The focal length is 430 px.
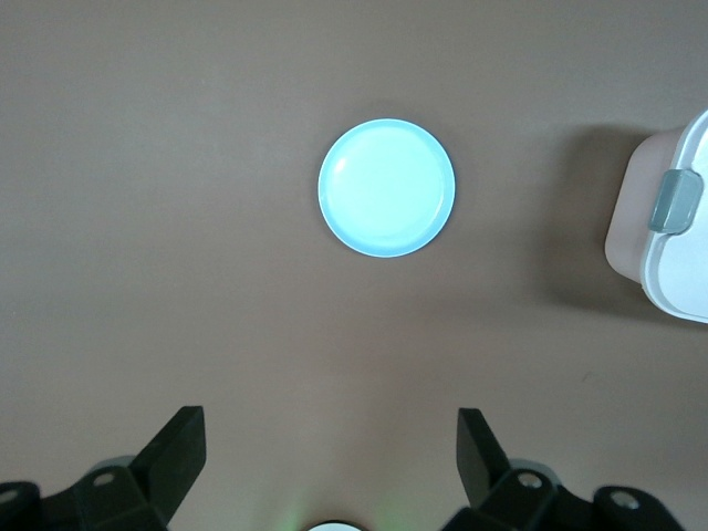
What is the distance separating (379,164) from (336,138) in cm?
6.9

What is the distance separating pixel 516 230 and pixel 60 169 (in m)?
0.66

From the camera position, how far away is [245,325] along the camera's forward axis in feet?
2.12

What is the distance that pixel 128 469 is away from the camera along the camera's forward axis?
11.4cm

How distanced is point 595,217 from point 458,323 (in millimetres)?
242

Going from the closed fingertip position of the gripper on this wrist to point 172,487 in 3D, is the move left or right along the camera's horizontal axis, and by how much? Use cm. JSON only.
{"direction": "left", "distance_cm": 4.5}

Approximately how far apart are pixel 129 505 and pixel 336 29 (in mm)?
596

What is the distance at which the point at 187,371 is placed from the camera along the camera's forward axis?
2.185ft

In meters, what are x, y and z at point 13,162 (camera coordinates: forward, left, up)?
(0.611, 0.494, 0.156)

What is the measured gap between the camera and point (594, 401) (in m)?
0.65

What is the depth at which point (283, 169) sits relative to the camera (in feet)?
1.97

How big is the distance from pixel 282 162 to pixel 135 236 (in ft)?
0.81

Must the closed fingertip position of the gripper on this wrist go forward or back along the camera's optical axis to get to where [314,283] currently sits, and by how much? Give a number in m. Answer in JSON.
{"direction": "forward", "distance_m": 0.466}

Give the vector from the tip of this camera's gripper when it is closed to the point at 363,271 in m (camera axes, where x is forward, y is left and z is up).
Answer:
(0.460, -0.019, 0.060)

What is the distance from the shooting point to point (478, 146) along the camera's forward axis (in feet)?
1.91

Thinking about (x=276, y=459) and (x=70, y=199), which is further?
(x=276, y=459)

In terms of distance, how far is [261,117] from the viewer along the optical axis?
58.7cm

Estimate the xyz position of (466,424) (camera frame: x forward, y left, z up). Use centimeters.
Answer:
(14.0, -3.6, -5.0)

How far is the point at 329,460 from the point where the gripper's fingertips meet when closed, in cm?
57.9

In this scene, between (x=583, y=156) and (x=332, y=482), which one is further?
(x=332, y=482)

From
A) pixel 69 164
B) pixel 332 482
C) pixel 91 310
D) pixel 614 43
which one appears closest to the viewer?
pixel 614 43

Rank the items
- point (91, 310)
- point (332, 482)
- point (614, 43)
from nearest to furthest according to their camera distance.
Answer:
point (614, 43) → point (91, 310) → point (332, 482)

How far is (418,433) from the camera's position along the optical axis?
672 mm

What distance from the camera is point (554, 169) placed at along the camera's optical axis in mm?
586

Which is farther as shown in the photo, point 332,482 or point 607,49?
point 332,482

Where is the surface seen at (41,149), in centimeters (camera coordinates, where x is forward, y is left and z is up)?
(60.6, 45.1, 17.2)

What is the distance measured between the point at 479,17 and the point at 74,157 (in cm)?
58.9
